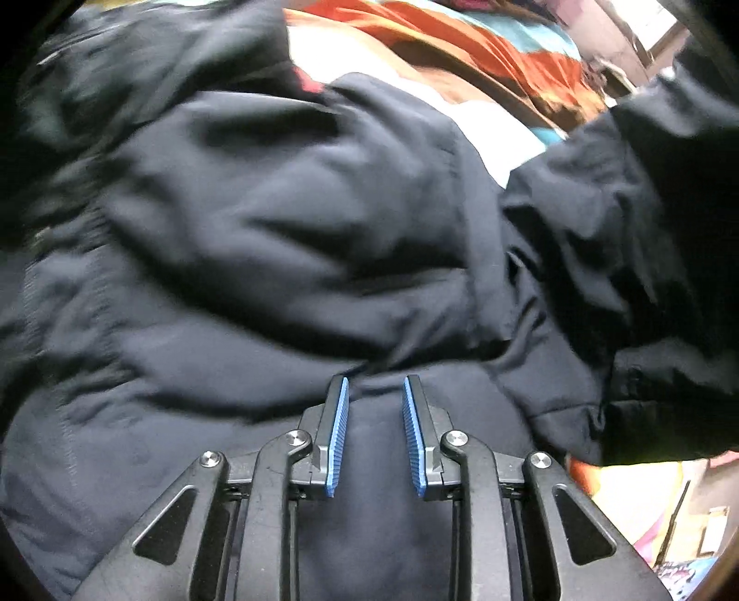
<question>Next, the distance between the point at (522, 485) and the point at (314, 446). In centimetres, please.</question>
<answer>~7 centimeters</answer>
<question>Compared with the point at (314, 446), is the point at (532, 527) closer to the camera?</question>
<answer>yes</answer>
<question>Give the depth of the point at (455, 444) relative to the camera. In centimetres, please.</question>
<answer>~8 centimeters</answer>
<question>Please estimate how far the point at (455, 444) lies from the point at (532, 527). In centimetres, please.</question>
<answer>~4 centimeters</answer>
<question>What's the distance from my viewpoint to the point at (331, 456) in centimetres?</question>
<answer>~8 centimeters</answer>
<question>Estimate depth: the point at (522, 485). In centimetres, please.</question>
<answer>~7 centimeters</answer>
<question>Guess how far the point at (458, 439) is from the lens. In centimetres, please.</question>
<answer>~8 centimeters</answer>
